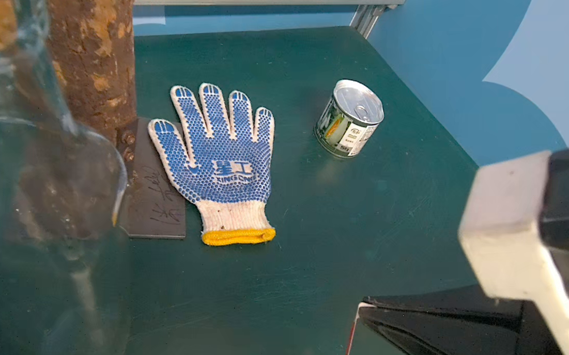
pixel x=43, y=125 camera distance	98 mm.
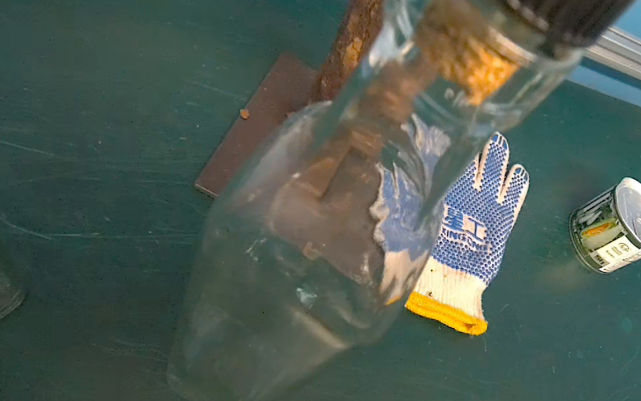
pixel x=547, y=195 camera distance	423 mm.
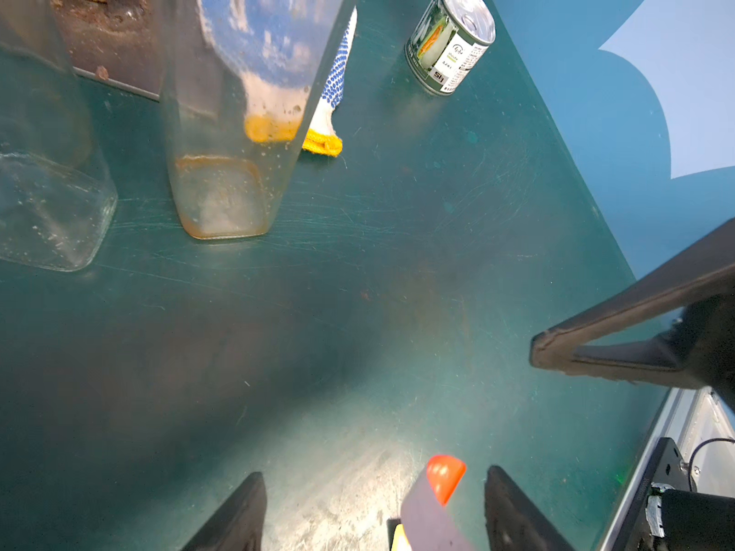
pixel x=245, y=48 camera distance	109 mm.
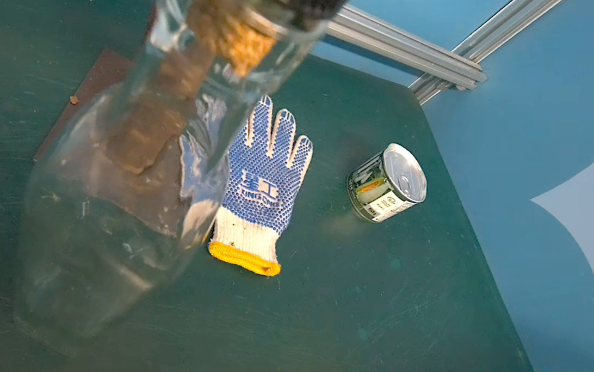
pixel x=500, y=337 camera distance	563 mm.
